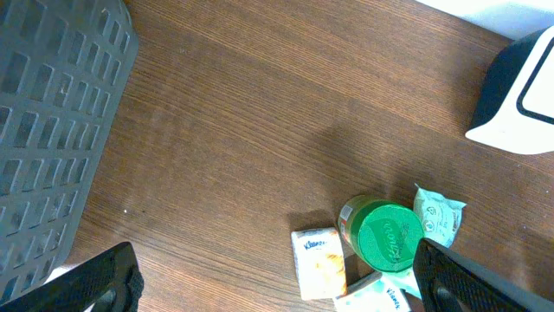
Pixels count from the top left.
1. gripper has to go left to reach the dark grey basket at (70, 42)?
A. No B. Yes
B.
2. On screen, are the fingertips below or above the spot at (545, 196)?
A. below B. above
A.
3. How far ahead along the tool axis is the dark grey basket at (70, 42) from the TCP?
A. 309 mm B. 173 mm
B.
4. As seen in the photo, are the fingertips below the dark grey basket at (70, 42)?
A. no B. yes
B.
